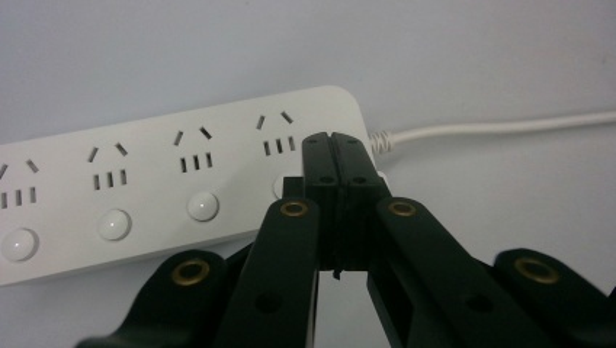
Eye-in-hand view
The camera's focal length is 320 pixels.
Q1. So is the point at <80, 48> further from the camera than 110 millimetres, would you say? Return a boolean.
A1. True

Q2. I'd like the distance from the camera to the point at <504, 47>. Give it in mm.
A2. Approx. 220 millimetres

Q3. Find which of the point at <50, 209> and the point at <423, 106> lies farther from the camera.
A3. The point at <423, 106>

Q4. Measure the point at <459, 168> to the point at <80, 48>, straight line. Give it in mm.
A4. Approx. 255 millimetres

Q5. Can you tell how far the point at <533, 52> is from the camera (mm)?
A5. Approx. 220 millimetres

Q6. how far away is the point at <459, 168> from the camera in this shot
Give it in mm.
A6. Approx. 199 millimetres

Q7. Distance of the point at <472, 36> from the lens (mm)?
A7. Approx. 220 millimetres

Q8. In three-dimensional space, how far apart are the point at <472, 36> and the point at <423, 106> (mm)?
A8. Approx. 67 millimetres

